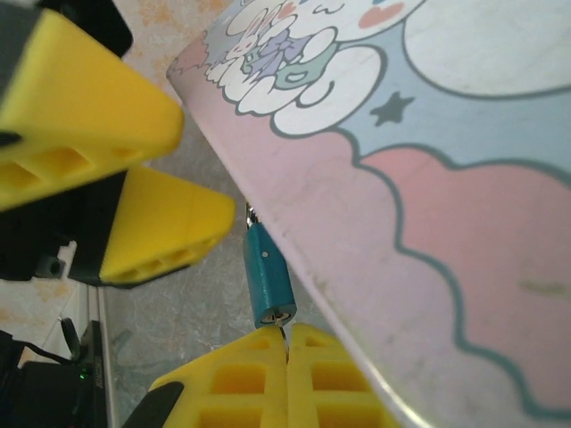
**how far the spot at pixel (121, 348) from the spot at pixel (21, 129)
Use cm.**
33.9 centimeters

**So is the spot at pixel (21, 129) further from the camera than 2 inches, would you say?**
Yes

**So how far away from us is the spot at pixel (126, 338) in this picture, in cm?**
35.0 centimeters

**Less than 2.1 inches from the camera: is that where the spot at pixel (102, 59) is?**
No

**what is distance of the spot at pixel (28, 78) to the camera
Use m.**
0.074 meters

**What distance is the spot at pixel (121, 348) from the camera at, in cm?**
35.0 centimeters

